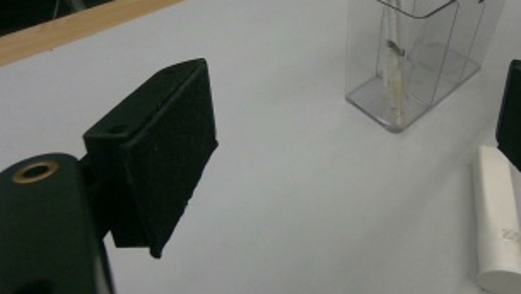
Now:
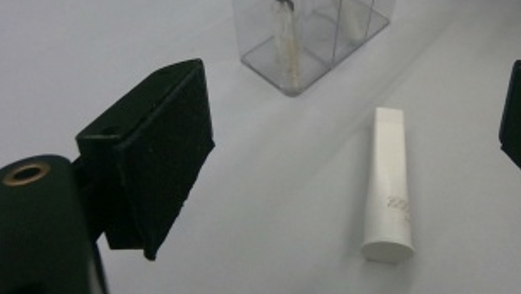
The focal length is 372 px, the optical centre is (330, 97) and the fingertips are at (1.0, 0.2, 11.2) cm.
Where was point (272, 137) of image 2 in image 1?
[378, 169]
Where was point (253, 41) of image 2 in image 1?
[357, 82]
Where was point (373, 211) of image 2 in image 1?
[487, 241]
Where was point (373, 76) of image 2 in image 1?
[469, 117]
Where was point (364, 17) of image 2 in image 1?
[461, 63]
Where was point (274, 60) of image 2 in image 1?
[379, 99]
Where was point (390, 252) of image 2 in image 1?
[508, 283]
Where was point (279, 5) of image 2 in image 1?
[390, 51]
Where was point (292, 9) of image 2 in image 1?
[402, 54]
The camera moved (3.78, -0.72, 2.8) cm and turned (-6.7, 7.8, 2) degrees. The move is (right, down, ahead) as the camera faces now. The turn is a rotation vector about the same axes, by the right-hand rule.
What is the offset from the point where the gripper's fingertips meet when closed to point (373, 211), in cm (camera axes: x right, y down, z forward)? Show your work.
In image 1: (487, 241)
Lens distortion: small
With the camera's turn undone = (487, 241) rotated by (6.7, -7.8, -2) degrees = (430, 183)
Shift in x = 430 - 373 = 57 px
Pixels from centre = 430 - 330 = 100 px
Depth = (focal length * move right - pixels from centre * move ahead) / shift = (372 * 3.78 - 100 * 2.8) / 57 = (1406.16 - 280) / 57 = 1126.16 / 57 = 19.8 cm
Right of the camera = (x - centre x) * depth / focal length = (373 - 330) * 19.8 / 372 = 2.3 cm
Down from the camera = (y - centre y) * depth / focal length = (211 - 97) * 19.8 / 372 = 6.1 cm
From the fingertips = (right, down, depth) - fingertips = (2.3, 6.1, 19.8) - (1.0, 0.2, 11.2) = (1.3, 5.9, 8.6) cm
Between the fingers? no
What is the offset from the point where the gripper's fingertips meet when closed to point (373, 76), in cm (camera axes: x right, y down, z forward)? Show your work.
In image 1: (469, 117)
Lens distortion: small
With the camera's turn undone = (469, 117) rotated by (6.7, -7.8, -2) degrees = (414, 70)
Shift in x = 414 - 373 = 41 px
Pixels from centre = 414 - 330 = 84 px
Depth = (focal length * move right - pixels from centre * move ahead) / shift = (372 * 3.78 - 84 * 2.8) / 41 = (1406.16 - 235.2) / 41 = 1170.96 / 41 = 28.6 cm
Right of the camera = (x - centre x) * depth / focal length = (373 - 330) * 28.6 / 372 = 3.3 cm
Down from the camera = (y - centre y) * depth / focal length = (76 - 97) * 28.6 / 372 = -1.6 cm
From the fingertips = (right, down, depth) - fingertips = (3.3, -1.6, 28.6) - (1.0, 0.2, 11.2) = (2.3, -1.8, 17.4) cm
Between the fingers? no
